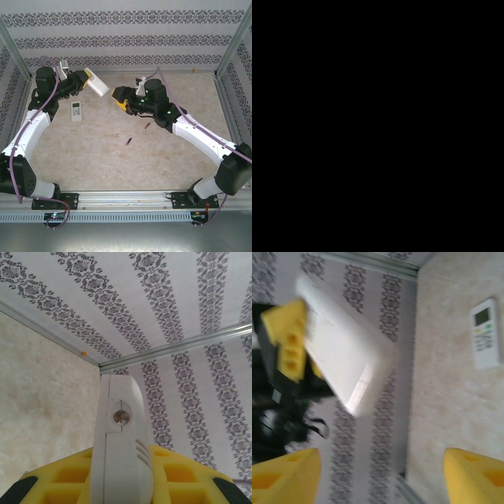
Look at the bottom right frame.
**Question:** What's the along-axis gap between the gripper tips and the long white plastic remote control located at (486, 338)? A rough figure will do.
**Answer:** 32 centimeters.

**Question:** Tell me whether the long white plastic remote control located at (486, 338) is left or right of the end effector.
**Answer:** Right for the long white plastic remote control located at (486, 338).

